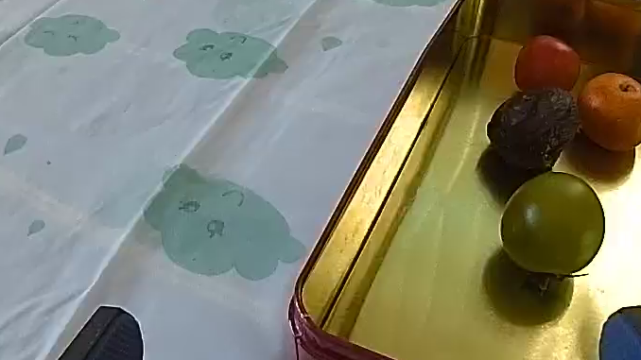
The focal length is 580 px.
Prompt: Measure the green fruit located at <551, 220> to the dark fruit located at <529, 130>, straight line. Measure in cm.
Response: About 5.1 cm.

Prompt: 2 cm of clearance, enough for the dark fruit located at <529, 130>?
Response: No.

